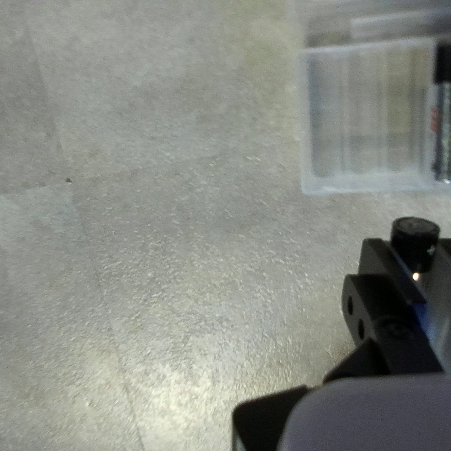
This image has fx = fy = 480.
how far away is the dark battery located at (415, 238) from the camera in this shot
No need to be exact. 15 cm
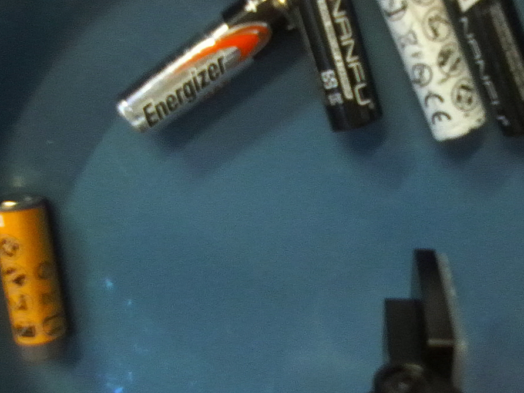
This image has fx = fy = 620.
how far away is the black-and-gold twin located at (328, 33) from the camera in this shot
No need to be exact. 15 cm
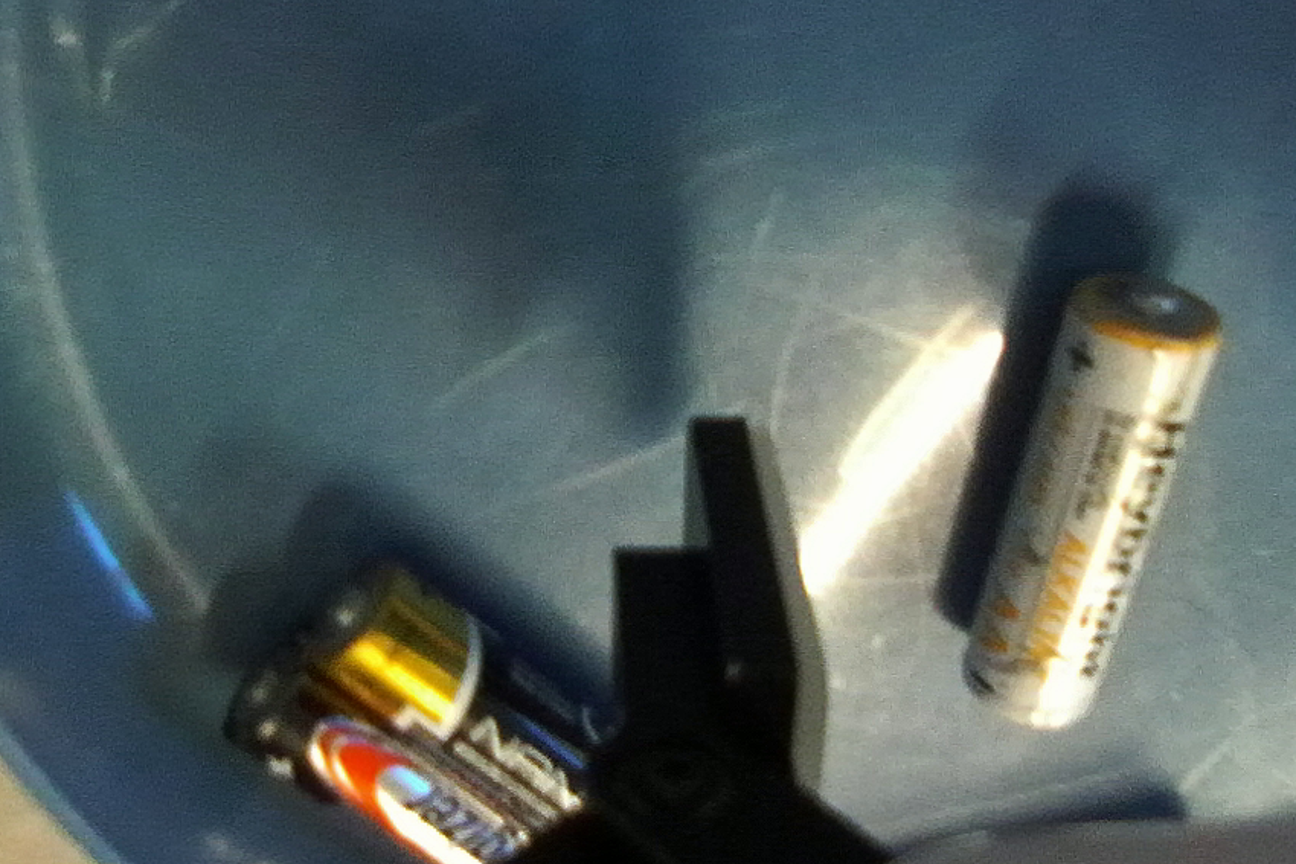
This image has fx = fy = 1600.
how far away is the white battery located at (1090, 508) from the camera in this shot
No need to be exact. 16 cm
